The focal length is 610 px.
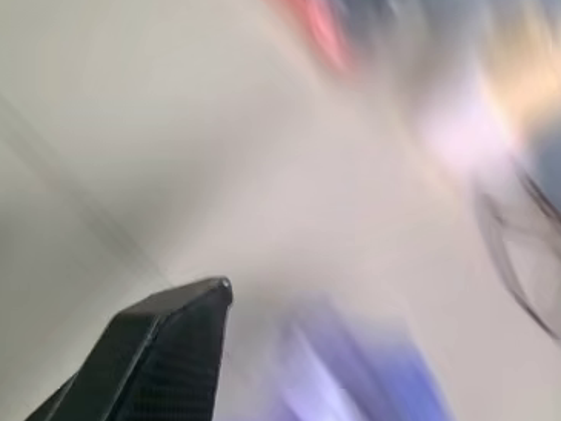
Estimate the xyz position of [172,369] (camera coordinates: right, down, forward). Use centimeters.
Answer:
(-1.3, 2.0, 7.7)

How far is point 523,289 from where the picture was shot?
51.5 cm

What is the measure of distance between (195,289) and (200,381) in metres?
0.016

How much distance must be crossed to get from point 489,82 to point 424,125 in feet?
0.166

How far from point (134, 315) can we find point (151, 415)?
1.4 cm

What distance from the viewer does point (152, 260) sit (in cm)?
25.7

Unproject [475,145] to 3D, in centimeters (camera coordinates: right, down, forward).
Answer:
(13.5, -4.5, 41.3)

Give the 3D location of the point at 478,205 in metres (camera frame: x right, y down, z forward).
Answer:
(0.173, -0.005, 0.518)

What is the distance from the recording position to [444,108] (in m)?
0.406

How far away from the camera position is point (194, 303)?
8.7 centimetres

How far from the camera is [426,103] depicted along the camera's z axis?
1.349 ft

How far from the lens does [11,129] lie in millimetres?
242

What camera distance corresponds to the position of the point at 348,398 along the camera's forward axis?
7.99 inches

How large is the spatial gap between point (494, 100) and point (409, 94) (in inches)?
2.29

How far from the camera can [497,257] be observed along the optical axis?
50.3 cm

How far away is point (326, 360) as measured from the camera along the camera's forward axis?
0.208m
